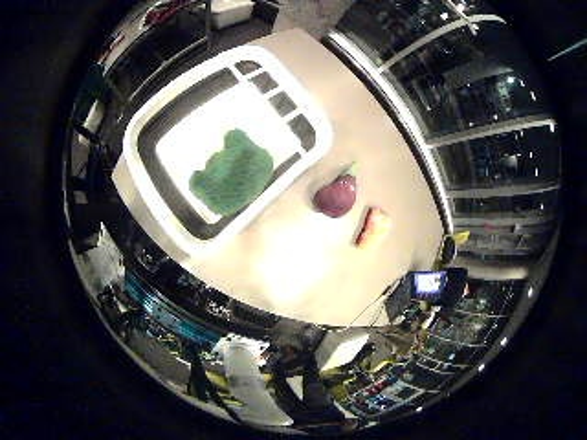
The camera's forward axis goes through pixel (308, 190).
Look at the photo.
Prompt: how far away is the spot at pixel <342, 244> from the camera in this shot
(in cm)
Response: 43.5

Prompt: Does the spot at pixel <382, 96> or the spot at pixel <320, 246> sit farther from the camera?
Response: spot at pixel <382, 96>

Prompt: What is the depth value of the spot at pixel <243, 264> in cm?
Response: 30.4

Prompt: How far off is the spot at pixel <325, 208> from whoever took this picture in cm?
Response: 34.7

